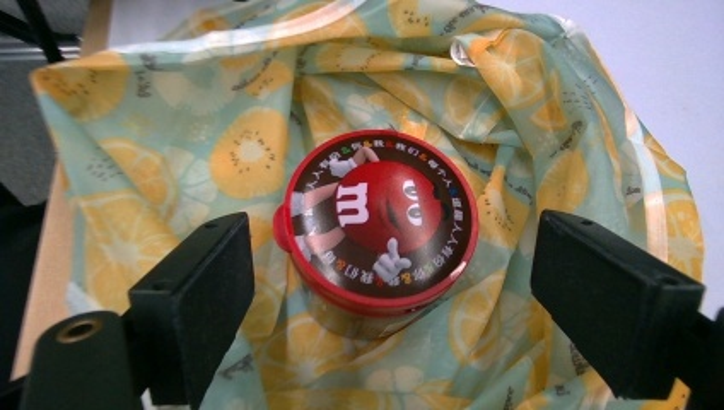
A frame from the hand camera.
<question>Quick one: how much further out is the spot at column 210, row 200 than the spot at column 537, row 356? Tell me briefly.</question>
<answer>24 mm farther.</answer>
<question>Could you estimate how far the spot at column 286, row 207 is from the camera? Tell me briefly.</question>
<answer>Around 120 mm.</answer>
<question>Tell me the distance between the camera and the spot at column 297, row 306. Tell me briefly.</question>
<answer>That's 175 mm.</answer>
<question>How much distance separates the camera from the spot at column 192, row 226? Tell me briefly.</question>
<answer>The spot at column 192, row 226 sits about 178 mm away.</answer>
<question>How far is the spot at column 286, row 207 to the spot at column 130, row 250? Tell me briefly.</question>
<answer>I get 62 mm.</answer>
